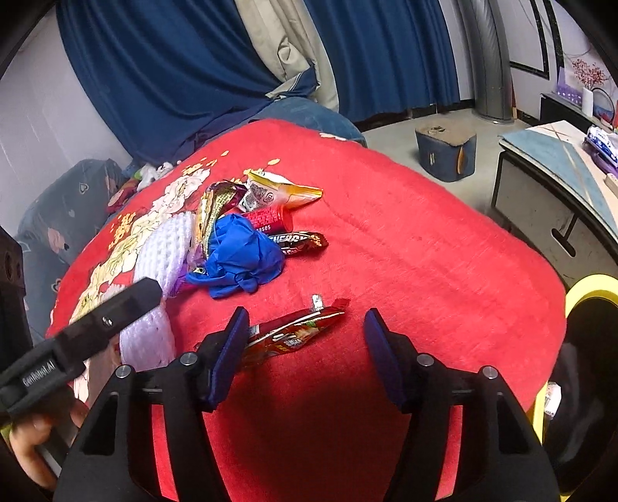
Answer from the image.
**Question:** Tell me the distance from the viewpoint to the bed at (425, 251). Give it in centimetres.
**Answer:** 15

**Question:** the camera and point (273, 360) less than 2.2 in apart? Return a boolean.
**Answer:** false

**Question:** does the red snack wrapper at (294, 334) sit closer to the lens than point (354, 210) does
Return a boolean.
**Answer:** true

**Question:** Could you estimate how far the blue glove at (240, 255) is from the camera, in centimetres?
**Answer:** 15

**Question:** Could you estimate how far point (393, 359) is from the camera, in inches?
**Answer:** 3

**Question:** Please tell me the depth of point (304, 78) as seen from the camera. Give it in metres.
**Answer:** 1.13

